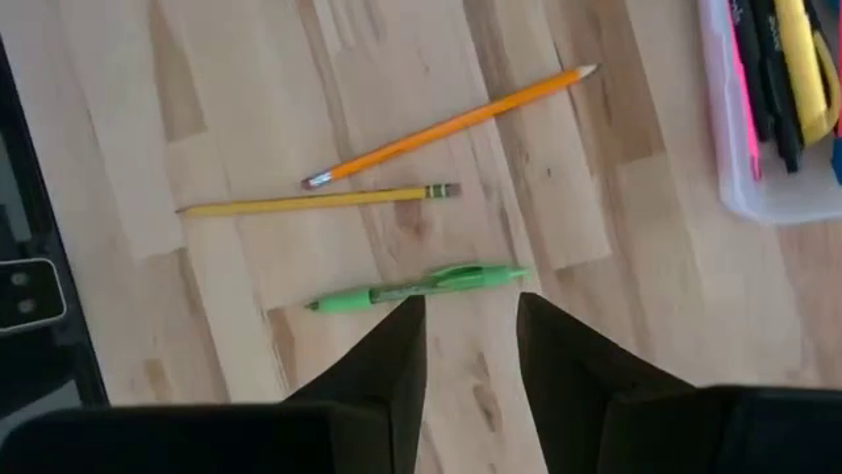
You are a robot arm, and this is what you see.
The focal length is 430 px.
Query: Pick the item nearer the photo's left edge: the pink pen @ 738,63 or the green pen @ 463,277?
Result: The green pen.
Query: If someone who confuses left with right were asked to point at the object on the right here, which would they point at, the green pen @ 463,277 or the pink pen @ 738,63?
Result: The green pen.
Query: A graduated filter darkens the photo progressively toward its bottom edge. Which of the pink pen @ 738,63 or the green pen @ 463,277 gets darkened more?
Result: The green pen.
